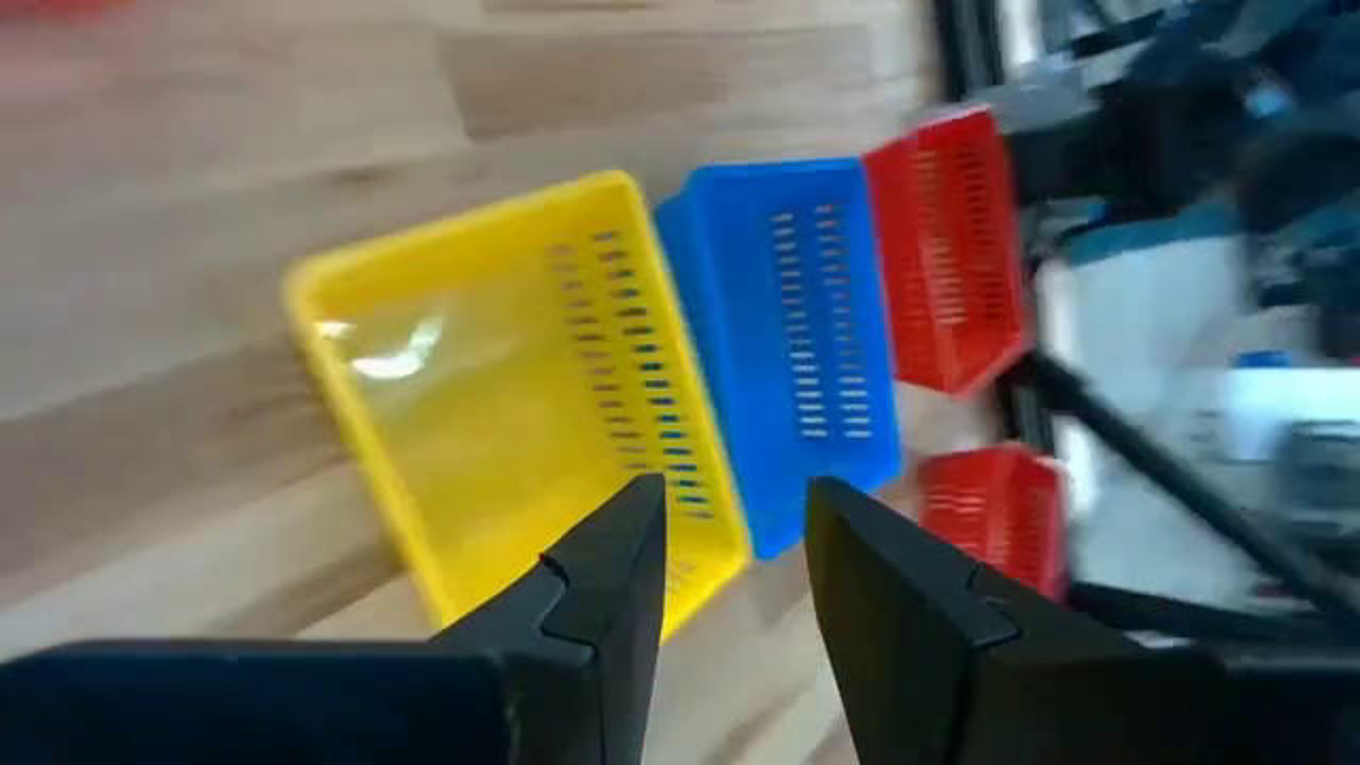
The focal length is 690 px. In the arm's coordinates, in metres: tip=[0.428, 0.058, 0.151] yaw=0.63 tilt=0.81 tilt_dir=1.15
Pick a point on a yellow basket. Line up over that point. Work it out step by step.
Yellow basket: at (489, 326)
Going straight down, the gripper lands at: (392, 455)
Gap right in the picture ≈ 0.035 m
Gap up in the picture ≈ 0.046 m
Picture right, in the arm's axes = (cos(yaw), sin(yaw)) = (cos(0.63), sin(0.63)) = (0.808, 0.589)
Picture up, in the arm's axes = (-sin(yaw), cos(yaw)) = (-0.589, 0.808)
Move = gap right × picture right + gap up × picture up = 0.035 × (0.808, 0.589) + 0.046 × (-0.589, 0.808) = (0.001, 0.058) m
Goal = tip + move = (0.428, 0.058) + (0.001, 0.058) = (0.429, 0.116) m
Length of the move = √(0.001² + 0.058²) = 0.058 m
Lined up before the move (within 0.02 m)? 0.058 ≥ 0.02, so no
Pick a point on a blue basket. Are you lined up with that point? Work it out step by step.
Blue basket: at (768, 224)
Going straight down, the gripper lands at: (392, 455)
Gap right in the picture ≈ 0.181 m
Gap up in the picture ≈ 0.108 m
Picture right, in the arm's axes = (cos(yaw), sin(yaw)) = (cos(0.63), sin(0.63)) = (0.808, 0.589)
Picture up, in the arm's axes = (-sin(yaw), cos(yaw)) = (-0.589, 0.808)
Move = gap right × picture right + gap up × picture up = 0.181 × (0.808, 0.589) + 0.108 × (-0.589, 0.808) = (0.083, 0.194) m
Goal = tip + move = (0.428, 0.058) + (0.083, 0.194) = (0.511, 0.252) m
Length of the move = √(0.083² + 0.194²) = 0.211 m
Lined up (within 0.02 m)? 0.211 ≥ 0.02, so no
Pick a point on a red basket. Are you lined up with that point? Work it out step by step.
Red basket: at (942, 168)
Going straight down, the gripper lands at: (392, 455)
Gap right in the picture ≈ 0.333 m
Gap up in the picture ≈ 0.167 m
Picture right, in the arm's axes = (cos(yaw), sin(yaw)) = (cos(0.63), sin(0.63)) = (0.808, 0.589)
Picture up, in the arm's axes = (-sin(yaw), cos(yaw)) = (-0.589, 0.808)
Move = gap right × picture right + gap up × picture up = 0.333 × (0.808, 0.589) + 0.167 × (-0.589, 0.808) = (0.171, 0.331) m
Goal = tip + move = (0.428, 0.058) + (0.171, 0.331) = (0.599, 0.389) m
Length of the move = √(0.171² + 0.331²) = 0.373 m
Lined up (within 0.02 m)? 0.373 ≥ 0.02, so no
